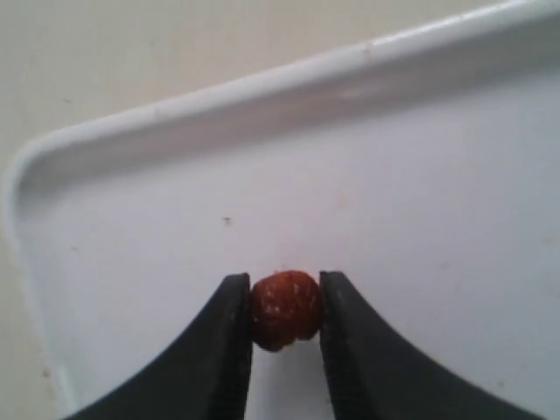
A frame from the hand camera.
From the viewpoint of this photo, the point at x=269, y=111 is 132 millimeters away.
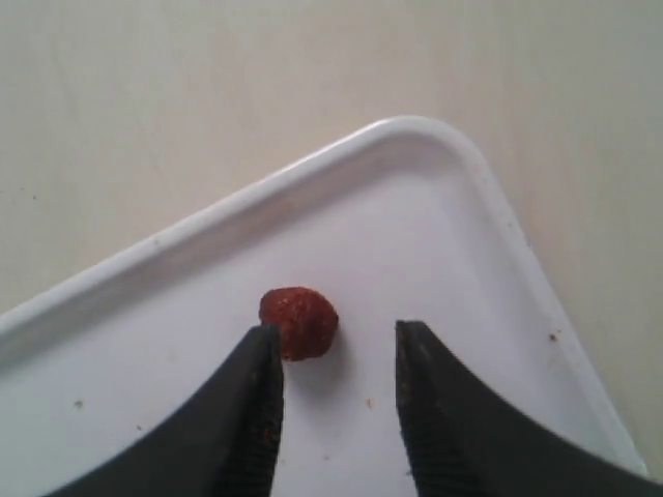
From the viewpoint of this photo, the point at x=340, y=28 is 182 millimeters away.
